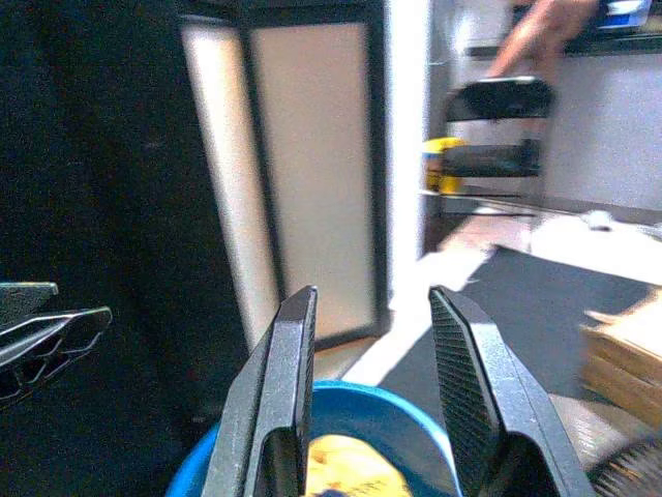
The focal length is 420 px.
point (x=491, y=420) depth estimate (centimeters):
7
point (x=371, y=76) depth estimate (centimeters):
100
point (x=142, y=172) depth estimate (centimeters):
38
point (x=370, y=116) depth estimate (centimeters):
104
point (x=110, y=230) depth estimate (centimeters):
37
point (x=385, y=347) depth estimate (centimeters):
128
